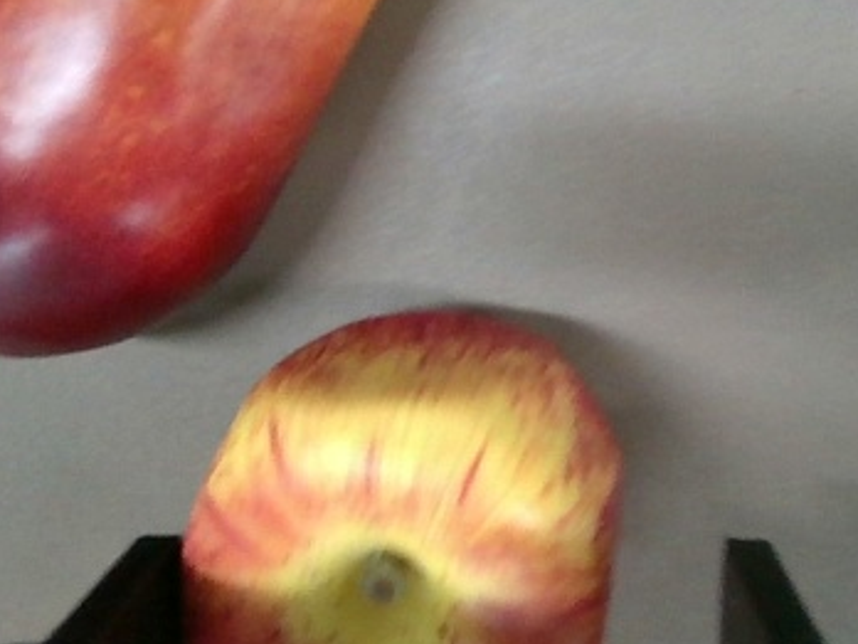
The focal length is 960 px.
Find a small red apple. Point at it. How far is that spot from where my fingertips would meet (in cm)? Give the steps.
Where the fingertips would meet: at (453, 596), depth: about 16.4 cm
Small red apple: at (400, 551), depth: about 13.2 cm
Forward = object depth - fingertip depth = 13.2 - 16.4 = -3.2 cm
Right of the fingertips: about -0.5 cm
Down from the fingertips: about -1.9 cm
Distance = sqrt(forward^2 + right^2 + down^2) = sqrt((-3.2)^2 + (-0.5)^2 + (-1.9)^2) = 3.8 cm
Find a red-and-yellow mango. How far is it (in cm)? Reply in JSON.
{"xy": [124, 55], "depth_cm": 14.4}
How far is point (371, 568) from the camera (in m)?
0.13
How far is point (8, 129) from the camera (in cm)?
14.5
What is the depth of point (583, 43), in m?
0.18
